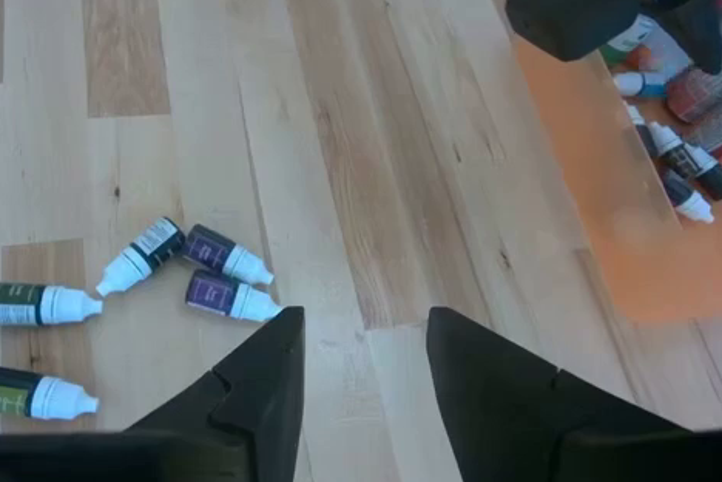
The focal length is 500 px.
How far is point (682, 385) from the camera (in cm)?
30.7
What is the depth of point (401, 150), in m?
0.328
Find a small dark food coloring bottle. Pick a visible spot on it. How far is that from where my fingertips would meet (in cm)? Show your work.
Where the fingertips would meet: at (367, 326), depth ≈ 10.9 cm
Small dark food coloring bottle: at (14, 391), depth ≈ 21.0 cm
Forward = object depth - fingertip depth = 21.0 - 10.9 = 10.1 cm
Right of the fingertips ≈ -13.9 cm
Down from the fingertips ≈ 4.5 cm
Distance = √(forward² + right² + down²) = √(10.1² + (-13.9)² + 4.5²) = 17.8 cm
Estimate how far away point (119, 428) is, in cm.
22.9
